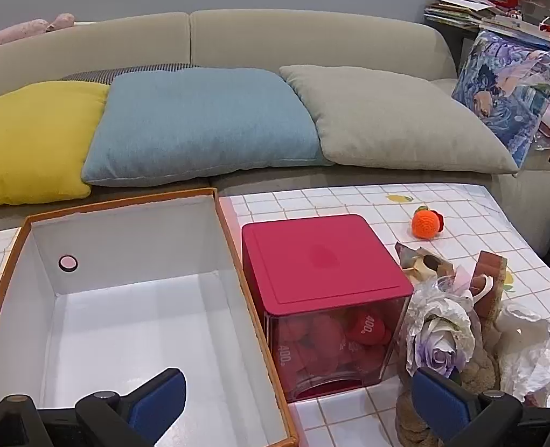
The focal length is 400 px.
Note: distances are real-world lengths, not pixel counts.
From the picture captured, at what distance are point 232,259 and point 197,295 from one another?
141 millimetres

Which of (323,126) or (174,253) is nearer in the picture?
(174,253)

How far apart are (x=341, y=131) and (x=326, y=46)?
743mm

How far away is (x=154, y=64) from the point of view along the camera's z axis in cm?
117.4

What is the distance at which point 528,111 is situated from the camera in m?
0.817

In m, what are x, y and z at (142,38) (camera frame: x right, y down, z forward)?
(-0.429, -0.610, 1.160)

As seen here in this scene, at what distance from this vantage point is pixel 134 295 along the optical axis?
17.25 inches

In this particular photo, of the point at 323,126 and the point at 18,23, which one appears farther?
the point at 18,23

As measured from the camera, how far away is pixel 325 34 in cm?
128.4

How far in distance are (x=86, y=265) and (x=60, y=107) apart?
0.475 m

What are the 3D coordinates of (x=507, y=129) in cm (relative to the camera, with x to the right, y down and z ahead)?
(56.6, -25.2, 86.1)

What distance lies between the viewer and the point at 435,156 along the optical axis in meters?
0.721

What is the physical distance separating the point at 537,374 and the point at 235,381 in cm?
26.7

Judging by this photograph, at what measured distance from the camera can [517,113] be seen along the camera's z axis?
0.837 m

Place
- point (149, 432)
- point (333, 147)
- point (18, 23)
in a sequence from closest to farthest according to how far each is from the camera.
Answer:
1. point (149, 432)
2. point (333, 147)
3. point (18, 23)

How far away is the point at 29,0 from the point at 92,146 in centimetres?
103.2

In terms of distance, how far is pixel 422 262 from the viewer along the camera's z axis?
0.419 m

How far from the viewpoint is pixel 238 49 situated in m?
1.226

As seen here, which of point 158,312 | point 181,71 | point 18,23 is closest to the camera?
point 158,312

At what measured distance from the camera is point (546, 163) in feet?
2.891

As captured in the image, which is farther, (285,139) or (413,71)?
(413,71)

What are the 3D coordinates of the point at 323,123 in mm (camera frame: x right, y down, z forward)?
(87, -187, 727)
